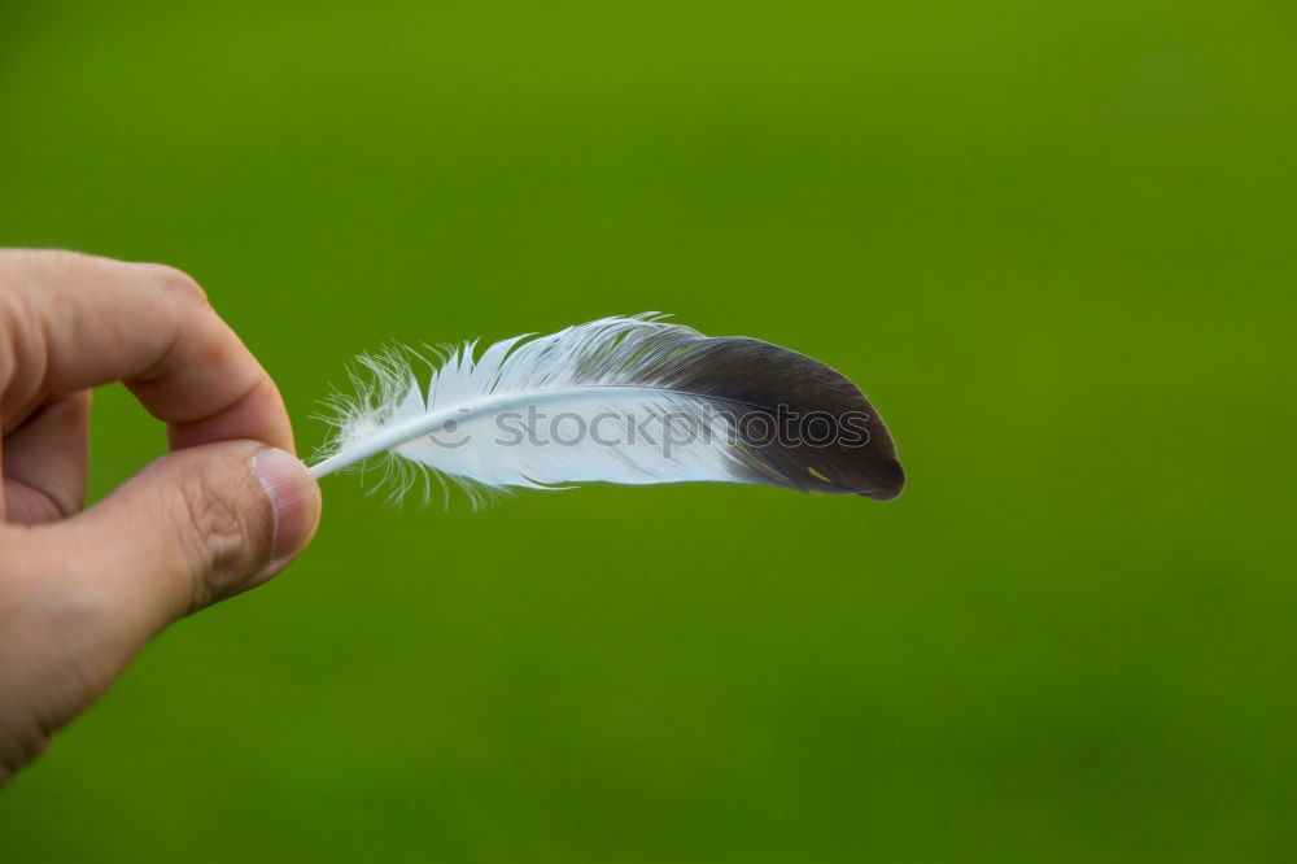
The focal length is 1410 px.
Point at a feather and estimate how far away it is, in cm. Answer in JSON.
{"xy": [618, 413], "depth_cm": 26.0}
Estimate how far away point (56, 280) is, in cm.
20.3
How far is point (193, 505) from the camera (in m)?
0.21
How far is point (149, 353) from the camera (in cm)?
21.4
